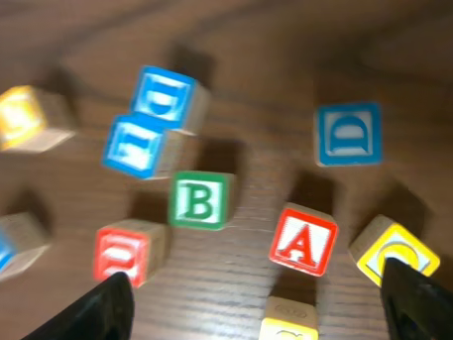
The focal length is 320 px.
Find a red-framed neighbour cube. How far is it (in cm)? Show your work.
Pixel: (305, 234)
Opposite edges: (294, 269), (314, 210)
Size in the image = √((314 − 294)² + (269 − 210)²) = 62 px
Real size ≈ 3.2 cm
Depth = focal length × real size ÷ size in the image = 320 × 3.2 ÷ 62 = 16.5 cm
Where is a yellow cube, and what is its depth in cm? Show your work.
Pixel: (26, 117)
Opposite edges: (12, 88), (43, 150)
Size in the image = √((43 − 12)² + (150 − 88)²) = 69 px
Real size ≈ 4.2 cm
Depth = focal length × real size ÷ size in the image = 320 × 4.2 ÷ 69 = 19.5 cm
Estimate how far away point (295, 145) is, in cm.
19.6
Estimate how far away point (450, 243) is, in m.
0.184
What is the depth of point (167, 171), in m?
0.197
